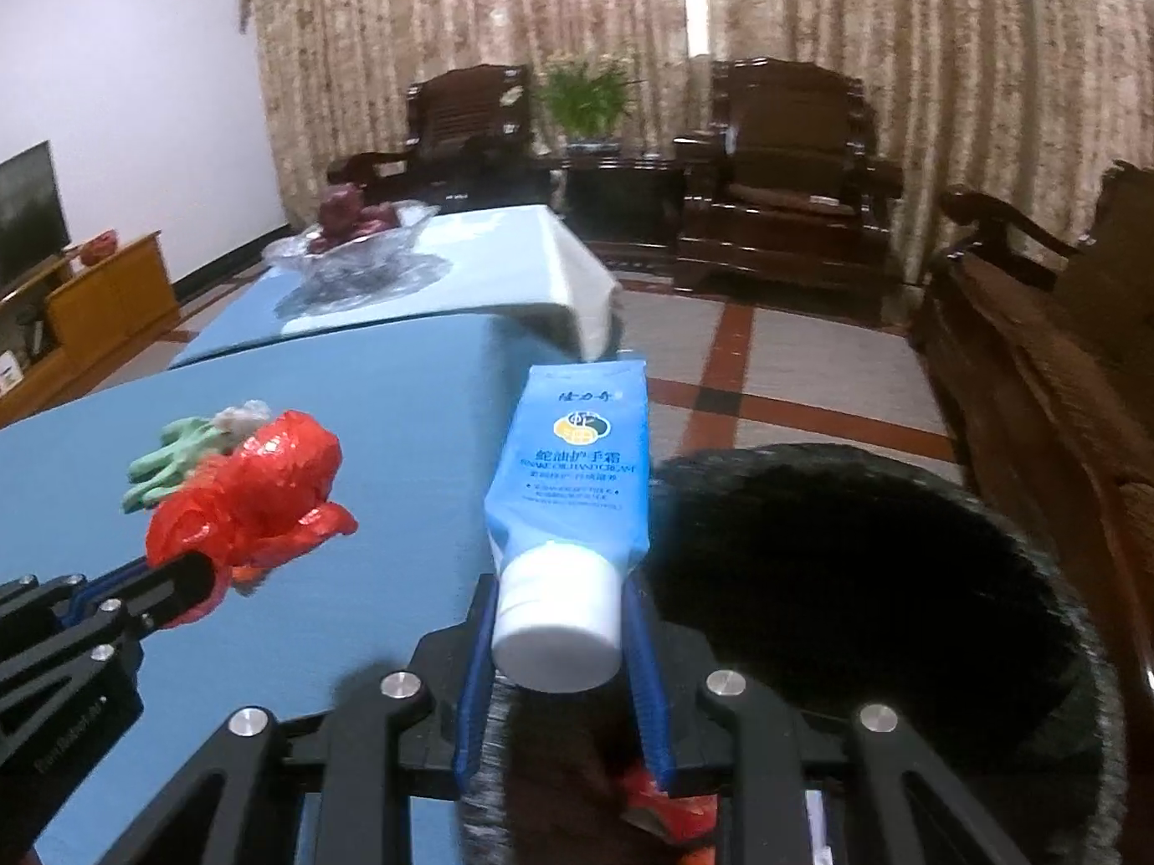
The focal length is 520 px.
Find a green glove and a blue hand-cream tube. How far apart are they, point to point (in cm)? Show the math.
Green glove: pixel (158, 472), depth ≈ 36.6 cm
Blue hand-cream tube: pixel (567, 503), depth ≈ 13.9 cm
Gap across the image ≈ 37.1 cm
Depth gap = 36.6 - 13.9 = 22.7 cm
Distance = √(gap across the image² + depth gap²) = √(37.1² + 22.7²) = 43.5 cm
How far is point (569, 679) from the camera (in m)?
0.104
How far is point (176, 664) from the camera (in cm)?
22.1
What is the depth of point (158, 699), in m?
0.201
